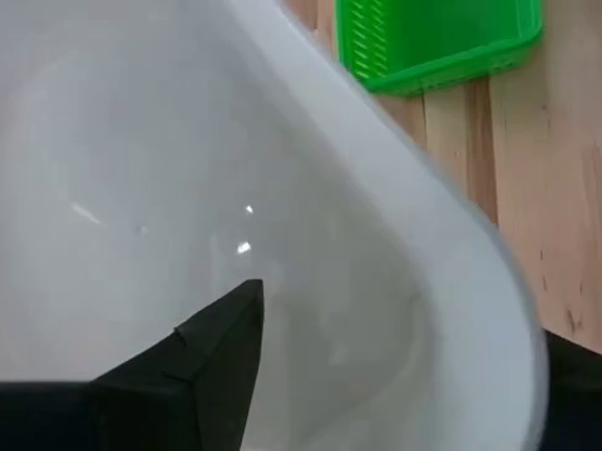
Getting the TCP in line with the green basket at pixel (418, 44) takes 2.7 inches right and 3.2 inches up.
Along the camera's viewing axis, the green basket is 11.7 inches out.
